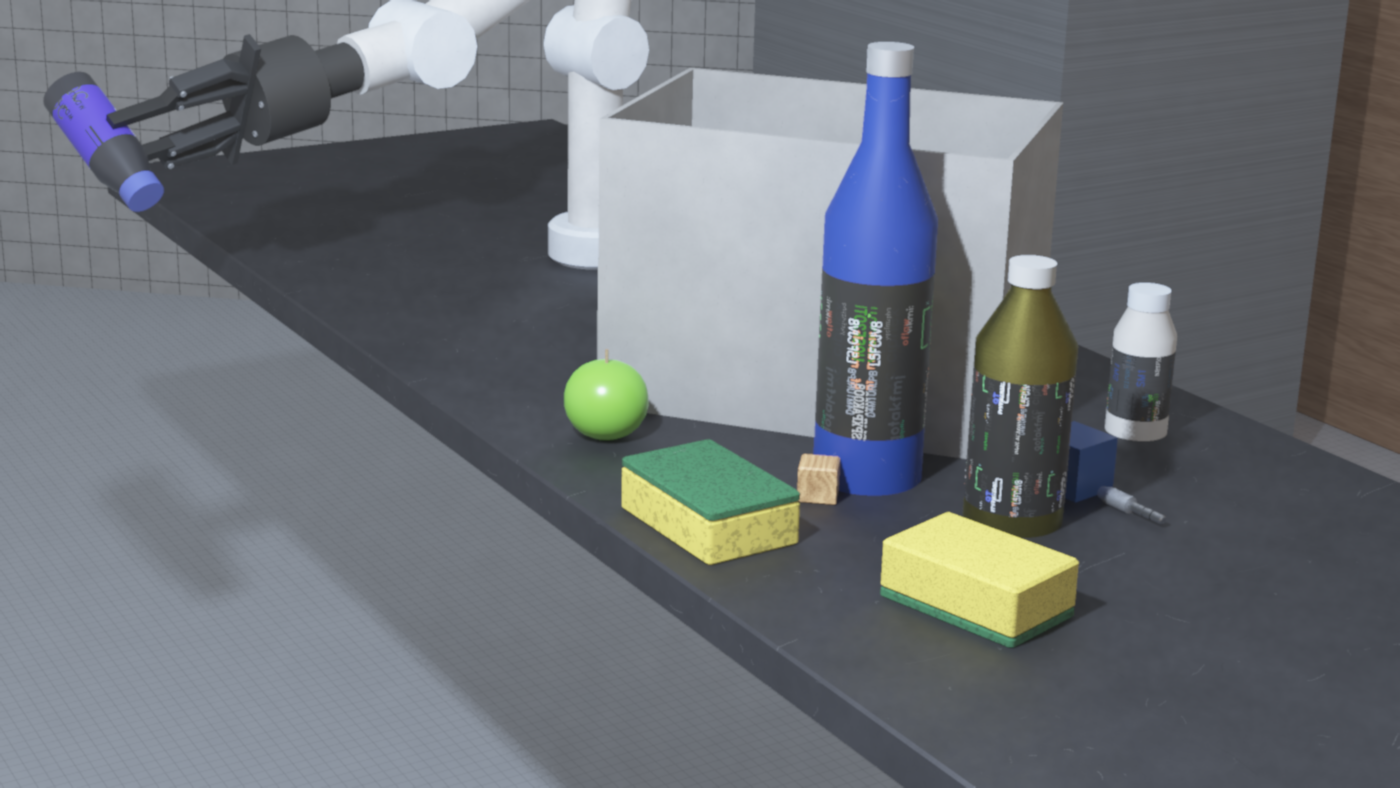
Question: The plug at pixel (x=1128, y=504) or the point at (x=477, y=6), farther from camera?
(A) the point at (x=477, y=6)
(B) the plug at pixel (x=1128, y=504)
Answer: A

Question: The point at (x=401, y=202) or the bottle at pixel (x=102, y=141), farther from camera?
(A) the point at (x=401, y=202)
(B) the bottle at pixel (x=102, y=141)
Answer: A

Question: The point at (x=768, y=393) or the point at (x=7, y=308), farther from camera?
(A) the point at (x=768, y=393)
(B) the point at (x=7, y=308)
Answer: B

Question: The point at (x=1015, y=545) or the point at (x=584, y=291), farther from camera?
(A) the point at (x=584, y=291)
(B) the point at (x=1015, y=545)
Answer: A

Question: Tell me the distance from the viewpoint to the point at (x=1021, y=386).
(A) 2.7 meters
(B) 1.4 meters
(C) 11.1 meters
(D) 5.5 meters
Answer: B

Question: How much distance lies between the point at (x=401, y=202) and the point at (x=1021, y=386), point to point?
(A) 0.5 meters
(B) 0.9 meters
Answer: B

